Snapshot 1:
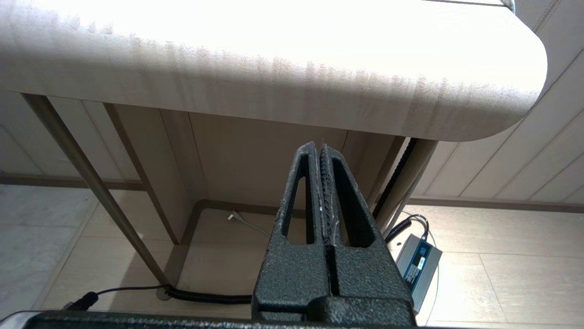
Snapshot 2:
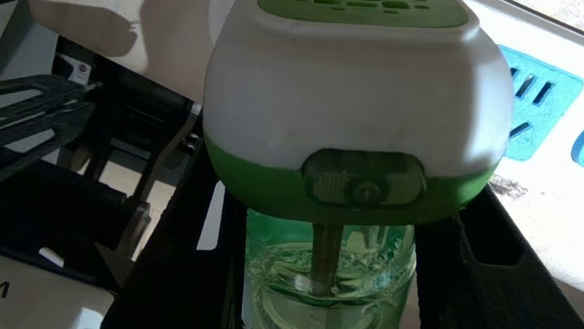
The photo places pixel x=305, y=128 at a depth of 7 cm.
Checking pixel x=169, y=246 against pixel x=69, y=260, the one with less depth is pixel x=169, y=246.
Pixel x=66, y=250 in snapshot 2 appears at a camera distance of 35 cm.
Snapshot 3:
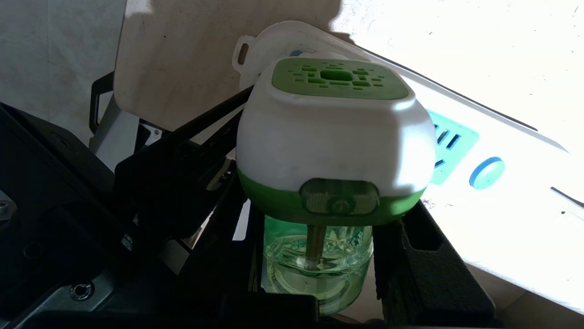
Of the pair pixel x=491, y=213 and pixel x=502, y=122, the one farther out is pixel x=491, y=213.
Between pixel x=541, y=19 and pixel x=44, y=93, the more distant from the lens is pixel x=44, y=93.
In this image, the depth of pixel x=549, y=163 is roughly 16 cm.
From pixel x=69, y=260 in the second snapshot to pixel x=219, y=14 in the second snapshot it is 27 cm.
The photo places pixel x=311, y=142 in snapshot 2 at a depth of 7 cm.
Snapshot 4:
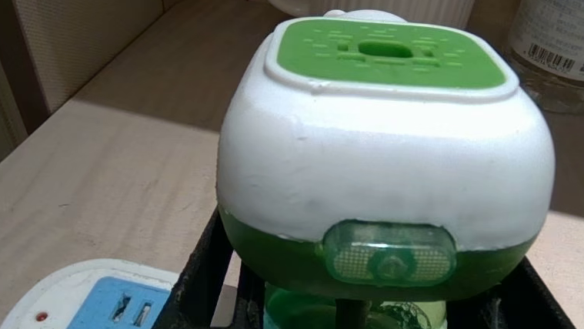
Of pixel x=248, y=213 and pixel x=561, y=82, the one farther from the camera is pixel x=561, y=82.
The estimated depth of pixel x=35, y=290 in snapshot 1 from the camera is 74 cm.
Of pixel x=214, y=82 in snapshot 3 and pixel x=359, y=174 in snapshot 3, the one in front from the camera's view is pixel x=359, y=174 in snapshot 3.
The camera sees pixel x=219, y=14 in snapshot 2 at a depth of 15 cm.
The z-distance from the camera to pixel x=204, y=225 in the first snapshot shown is 84 cm.
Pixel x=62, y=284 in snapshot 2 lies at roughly 33 cm from the camera.
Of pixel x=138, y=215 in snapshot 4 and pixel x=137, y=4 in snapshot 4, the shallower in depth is pixel x=138, y=215 in snapshot 4.
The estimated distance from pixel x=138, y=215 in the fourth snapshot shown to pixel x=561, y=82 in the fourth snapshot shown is 23 cm.
